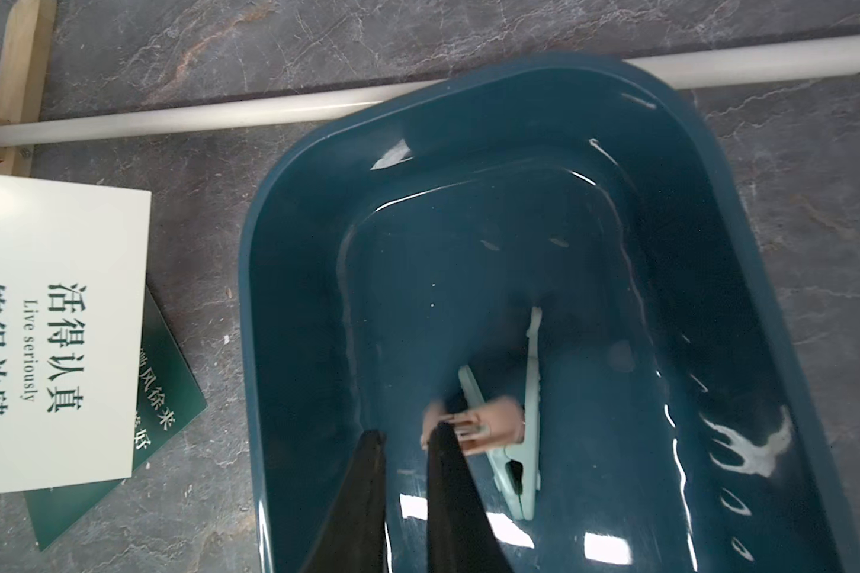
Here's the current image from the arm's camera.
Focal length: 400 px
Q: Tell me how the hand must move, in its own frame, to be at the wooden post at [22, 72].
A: The move is 29.1 cm left, 5.7 cm up and 25.1 cm forward.
